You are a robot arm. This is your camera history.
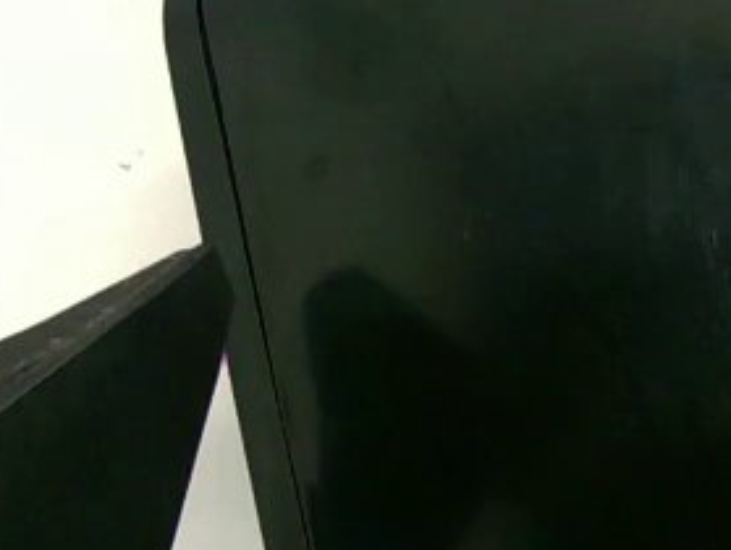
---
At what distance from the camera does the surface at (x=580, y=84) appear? 16.4 centimetres
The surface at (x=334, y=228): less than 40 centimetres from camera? yep
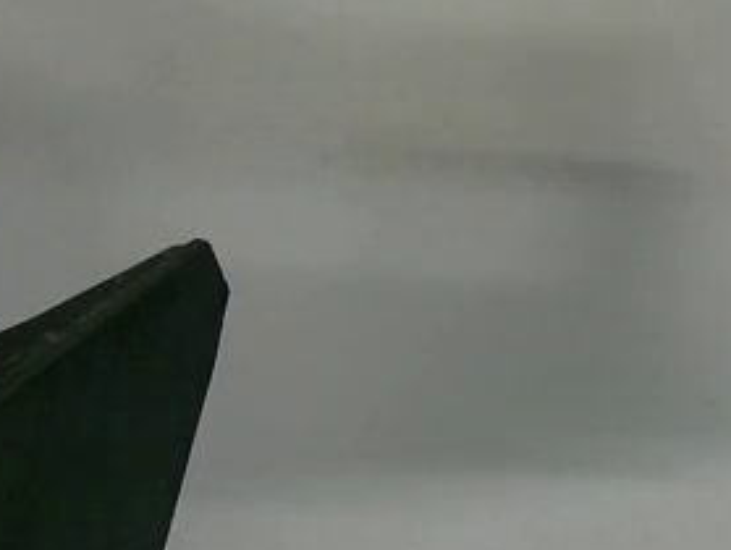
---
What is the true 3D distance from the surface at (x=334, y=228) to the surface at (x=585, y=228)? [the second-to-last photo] 4.3 centimetres
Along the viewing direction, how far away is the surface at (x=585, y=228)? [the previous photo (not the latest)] 16.2 centimetres
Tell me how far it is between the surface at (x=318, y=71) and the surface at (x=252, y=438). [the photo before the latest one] 6.3 centimetres
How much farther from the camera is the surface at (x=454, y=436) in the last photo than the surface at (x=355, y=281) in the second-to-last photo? 3.9 centimetres
